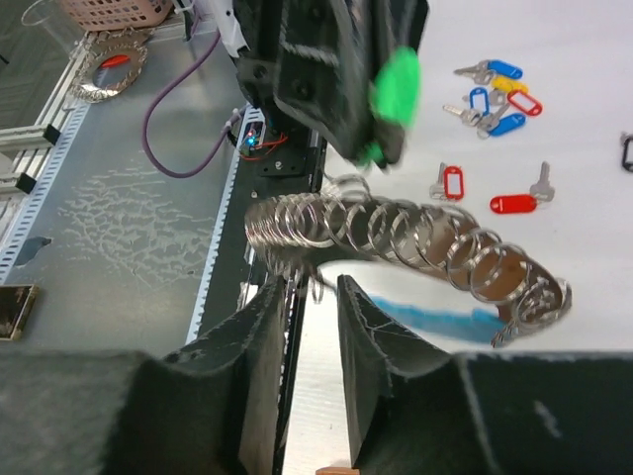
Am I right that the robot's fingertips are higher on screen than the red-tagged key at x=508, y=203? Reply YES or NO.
NO.

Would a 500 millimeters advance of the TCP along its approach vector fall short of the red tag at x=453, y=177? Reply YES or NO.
NO.

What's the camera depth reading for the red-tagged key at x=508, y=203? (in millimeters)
433 millimeters.

